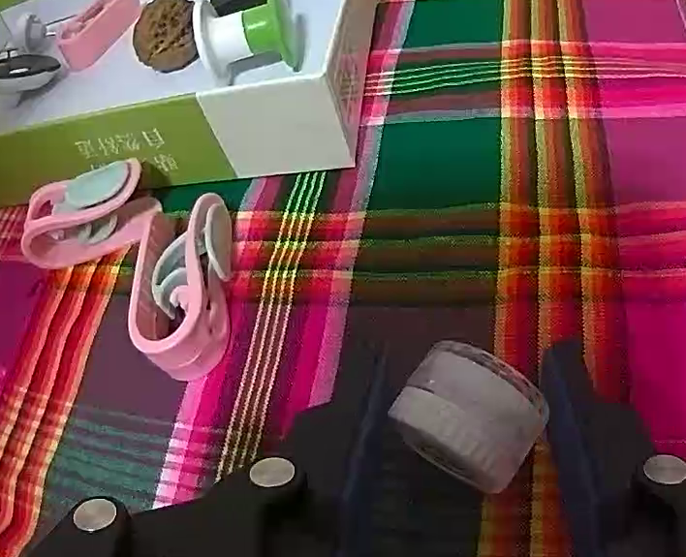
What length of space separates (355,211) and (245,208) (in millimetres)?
35

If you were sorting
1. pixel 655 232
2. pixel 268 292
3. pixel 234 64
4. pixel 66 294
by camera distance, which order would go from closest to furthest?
pixel 655 232
pixel 268 292
pixel 66 294
pixel 234 64

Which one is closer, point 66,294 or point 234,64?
point 66,294

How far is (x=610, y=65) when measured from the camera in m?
0.172

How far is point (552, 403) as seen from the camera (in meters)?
0.102

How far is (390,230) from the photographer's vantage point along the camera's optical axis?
158 mm

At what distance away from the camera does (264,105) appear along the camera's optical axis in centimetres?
15.6

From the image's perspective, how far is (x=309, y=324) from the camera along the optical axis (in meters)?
0.150

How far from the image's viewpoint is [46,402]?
159 mm

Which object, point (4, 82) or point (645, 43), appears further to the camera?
point (4, 82)

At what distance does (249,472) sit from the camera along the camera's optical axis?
0.277 feet

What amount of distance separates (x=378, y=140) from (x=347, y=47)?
0.098 feet

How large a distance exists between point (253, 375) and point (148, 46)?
144 millimetres

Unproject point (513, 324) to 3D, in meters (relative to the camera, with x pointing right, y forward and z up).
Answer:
(0.039, 0.134, -0.011)

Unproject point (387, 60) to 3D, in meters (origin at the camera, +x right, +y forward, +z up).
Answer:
(0.014, 0.200, 0.076)

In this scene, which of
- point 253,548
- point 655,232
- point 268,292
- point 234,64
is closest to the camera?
point 253,548

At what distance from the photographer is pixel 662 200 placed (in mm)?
140

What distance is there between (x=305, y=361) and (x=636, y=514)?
89 mm

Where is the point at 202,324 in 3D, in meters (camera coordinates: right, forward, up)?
(-0.034, 0.143, -0.012)

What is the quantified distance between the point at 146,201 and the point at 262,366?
7.1cm

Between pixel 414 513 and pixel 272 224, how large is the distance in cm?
9.0

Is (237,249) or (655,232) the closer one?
(655,232)

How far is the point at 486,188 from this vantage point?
15.8 cm
